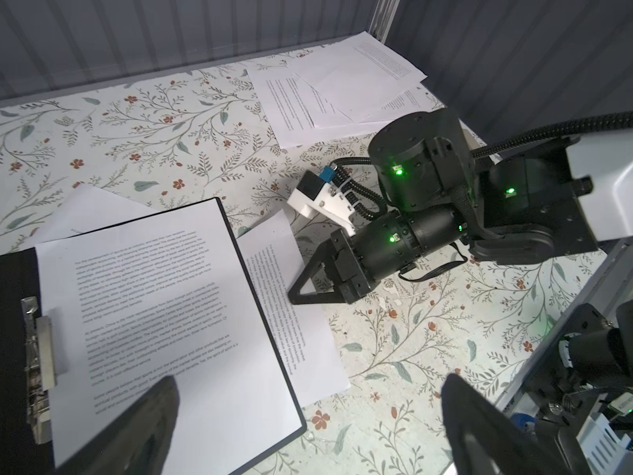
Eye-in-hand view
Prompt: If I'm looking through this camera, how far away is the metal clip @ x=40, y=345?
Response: From the viewpoint of this photo, the metal clip @ x=40, y=345 is 0.251 m away.

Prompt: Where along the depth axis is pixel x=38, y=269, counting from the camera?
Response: Judging by eye, pixel x=38, y=269 is 0.300 m from the camera.

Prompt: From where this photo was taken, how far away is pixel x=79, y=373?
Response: In this image, the depth of pixel x=79, y=373 is roughly 0.265 m.

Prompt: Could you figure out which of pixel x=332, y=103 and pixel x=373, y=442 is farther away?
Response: Checking pixel x=332, y=103 against pixel x=373, y=442, the farther from the camera turns out to be pixel x=332, y=103.

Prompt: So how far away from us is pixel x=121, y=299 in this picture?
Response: Judging by eye, pixel x=121, y=299 is 0.305 m from the camera.

